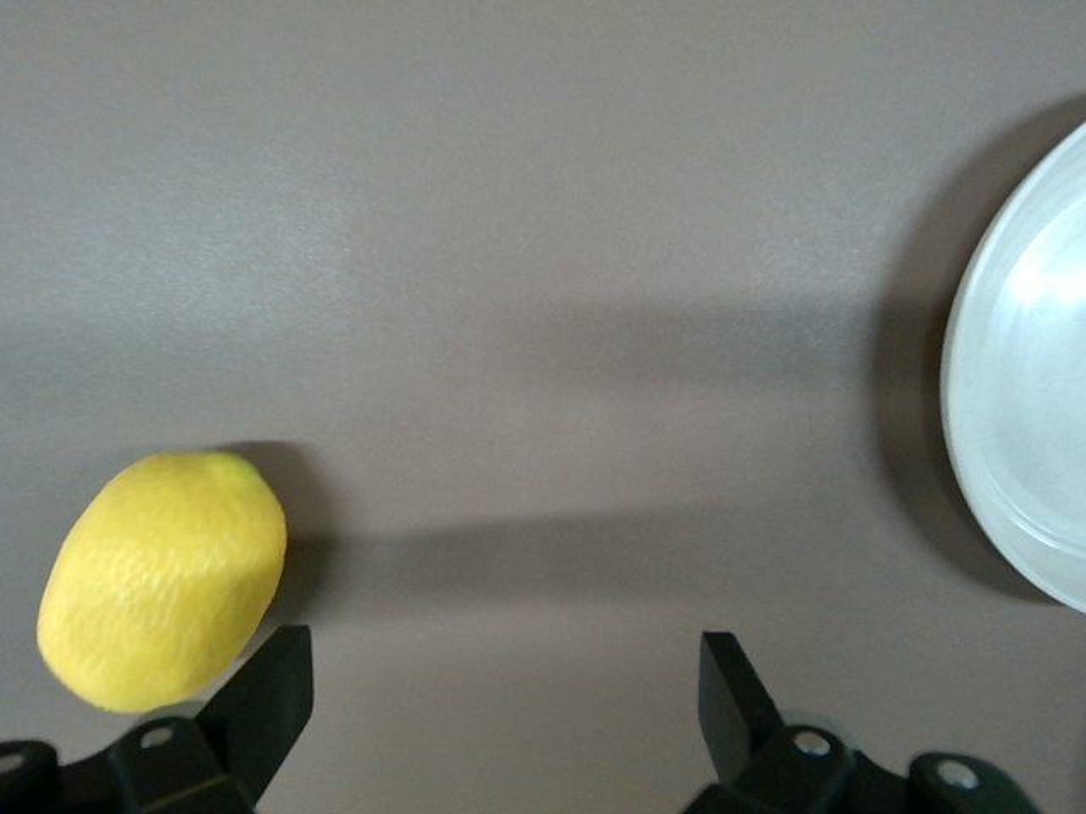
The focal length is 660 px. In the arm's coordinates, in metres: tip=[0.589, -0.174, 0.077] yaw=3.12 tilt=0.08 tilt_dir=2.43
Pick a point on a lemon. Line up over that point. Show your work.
Lemon: at (162, 579)
Going straight down, the gripper lands at: (507, 549)
Gap right in the picture: about -0.099 m
Gap up in the picture: about 0.014 m (measured in the arm's xy plane; from this camera angle, the point appears below the landing spot)
Picture right, in the arm's axes = (cos(yaw), sin(yaw)) = (cos(3.12), sin(3.12)) = (-1.000, 0.022)
Picture up, in the arm's axes = (-sin(yaw), cos(yaw)) = (-0.022, -1.000)
Move = gap right * picture right + gap up * picture up = -0.099 * (-1.000, 0.022) + 0.014 * (-0.022, -1.000) = (0.099, -0.016) m
New position = tip + move = (0.589, -0.174) + (0.099, -0.016) = (0.688, -0.190) m
Length of the move = sqrt(0.099^2 + (-0.016)^2) = 0.100 m
Lined up already (within 0.02 m)? 0.100 >= 0.02, so no
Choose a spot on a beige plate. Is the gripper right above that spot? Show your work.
Beige plate: at (1035, 426)
Going straight down, the gripper lands at: (507, 549)
Gap right in the picture: about 0.198 m
Gap up in the picture: about 0.042 m
Picture right, in the arm's axes = (cos(yaw), sin(yaw)) = (cos(3.12), sin(3.12)) = (-1.000, 0.022)
Picture up, in the arm's axes = (-sin(yaw), cos(yaw)) = (-0.022, -1.000)
Move = gap right * picture right + gap up * picture up = 0.198 * (-1.000, 0.022) + 0.042 * (-0.022, -1.000) = (-0.199, -0.038) m
New position = tip + move = (0.589, -0.174) + (-0.199, -0.038) = (0.390, -0.212) m
Length of the move = sqrt((-0.199)^2 + (-0.038)^2) = 0.203 m
Lined up (within 0.02 m)? 0.203 >= 0.02, so no
